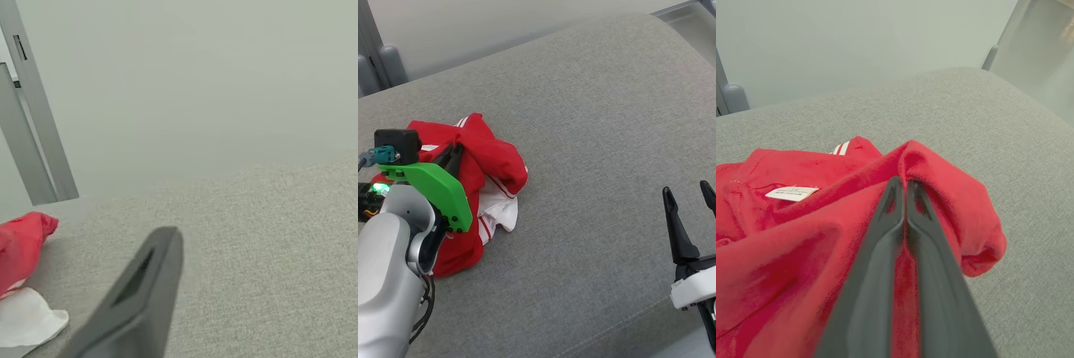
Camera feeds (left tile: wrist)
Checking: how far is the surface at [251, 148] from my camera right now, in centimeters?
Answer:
Roughly 82.4 centimeters.
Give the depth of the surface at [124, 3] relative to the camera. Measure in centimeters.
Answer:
Roughly 73.0 centimeters.
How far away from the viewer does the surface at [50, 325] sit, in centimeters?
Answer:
Roughly 32.3 centimeters.
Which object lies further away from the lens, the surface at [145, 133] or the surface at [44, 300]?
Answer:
The surface at [145, 133].
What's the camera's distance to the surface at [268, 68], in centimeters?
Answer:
Roughly 77.2 centimeters.
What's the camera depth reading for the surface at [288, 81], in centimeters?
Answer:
Roughly 78.1 centimeters.
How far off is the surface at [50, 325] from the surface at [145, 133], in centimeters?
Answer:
Roughly 51.4 centimeters.
